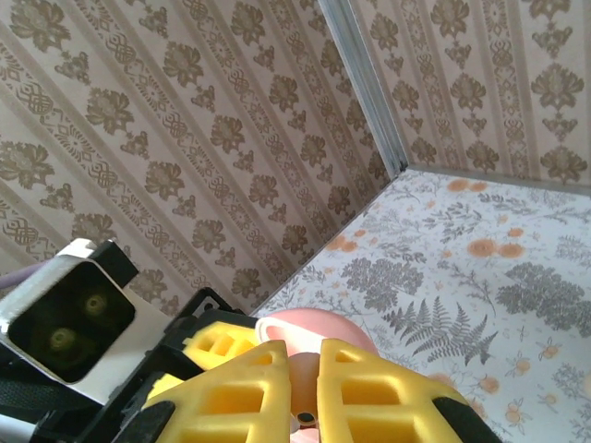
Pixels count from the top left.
Comparing the spot at pixel (239, 235) and the spot at pixel (512, 329), the smaller distance from the camera belongs to the spot at pixel (512, 329).
Given the spot at pixel (91, 256) and the spot at pixel (192, 127), the farther one from the lens is the spot at pixel (192, 127).
The distance between the lens and the spot at pixel (471, 298) is 50.7 centimeters.
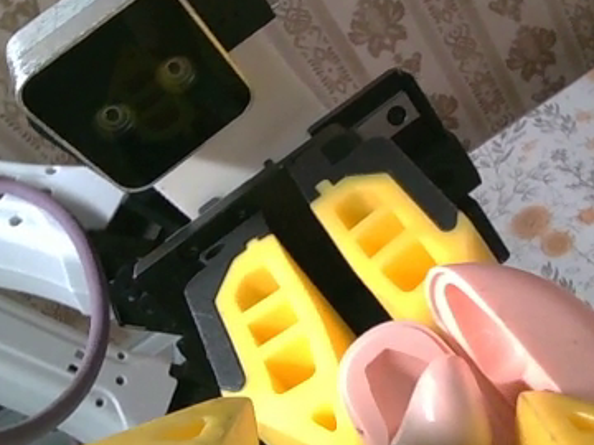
Comparing the spot at pixel (337, 112) and the spot at pixel (20, 116), the smaller distance from the camera belongs to the spot at pixel (337, 112).
Given the spot at pixel (578, 25) and the spot at pixel (329, 127), the farther one from the lens is the spot at pixel (578, 25).
The distance between the lens and the spot at pixel (307, 417) is 12.4 centimeters.
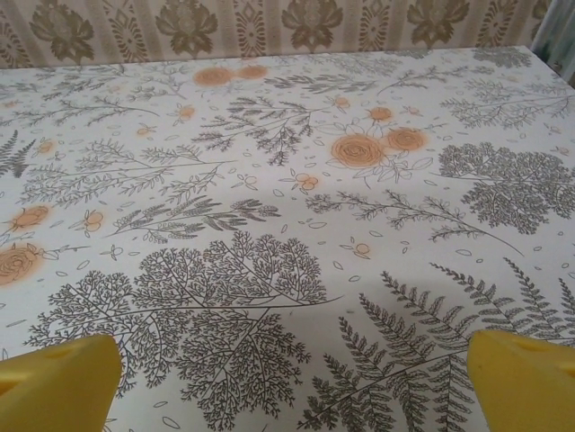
Comparing the spot at pixel (438, 380) and the spot at pixel (84, 132), the smaller distance from the camera belongs to the spot at pixel (438, 380).
Given the spot at pixel (150, 121) and the spot at pixel (197, 344), the farther one from the lens is the spot at pixel (150, 121).
The distance between the lens and the spot at pixel (387, 162) is 25.9 centimeters.
